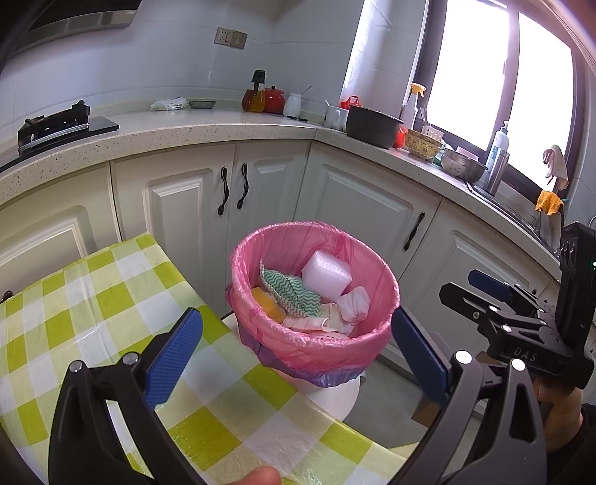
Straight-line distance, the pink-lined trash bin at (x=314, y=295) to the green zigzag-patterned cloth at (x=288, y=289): 0.044 metres.
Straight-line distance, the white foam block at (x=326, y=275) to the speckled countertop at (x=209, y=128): 0.352 metres.
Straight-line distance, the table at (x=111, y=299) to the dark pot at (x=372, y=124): 0.731 metres.
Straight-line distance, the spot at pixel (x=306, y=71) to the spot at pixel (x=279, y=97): 0.179 metres.
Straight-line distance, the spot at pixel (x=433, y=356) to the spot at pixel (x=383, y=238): 0.646 metres.
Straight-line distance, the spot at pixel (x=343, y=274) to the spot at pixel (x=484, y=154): 1.142 metres.
